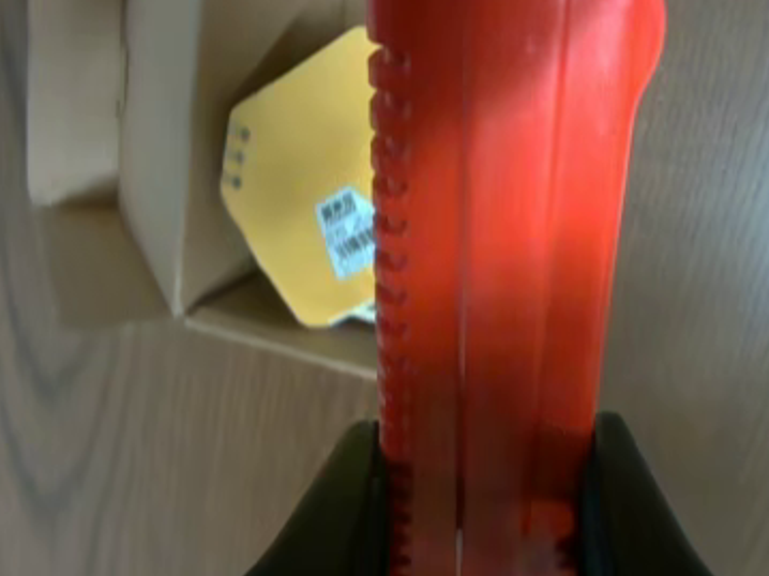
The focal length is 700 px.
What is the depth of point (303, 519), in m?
0.067
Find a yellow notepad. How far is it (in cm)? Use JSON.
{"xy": [298, 135], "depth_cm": 22.3}
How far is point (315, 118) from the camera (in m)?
0.221
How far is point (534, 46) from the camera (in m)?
0.064
